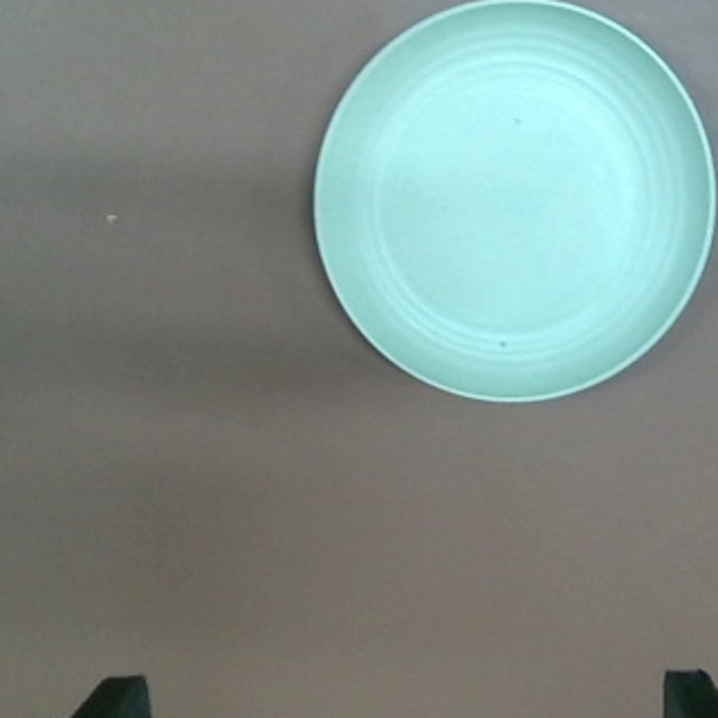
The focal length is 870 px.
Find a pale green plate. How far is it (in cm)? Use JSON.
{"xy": [517, 173], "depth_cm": 50.3}
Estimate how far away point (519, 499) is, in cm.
56.5
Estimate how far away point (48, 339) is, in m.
0.537
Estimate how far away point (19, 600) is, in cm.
59.1
